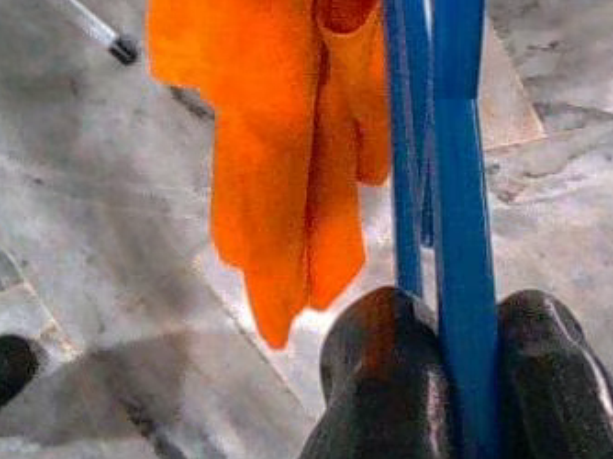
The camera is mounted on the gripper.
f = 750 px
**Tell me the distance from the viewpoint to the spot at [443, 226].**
As far as I can tell, the spot at [443, 226] is 0.081 m from the camera.

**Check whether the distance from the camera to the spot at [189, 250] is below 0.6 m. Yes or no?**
No.

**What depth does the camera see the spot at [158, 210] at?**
From the lens, the spot at [158, 210] is about 0.896 m away.

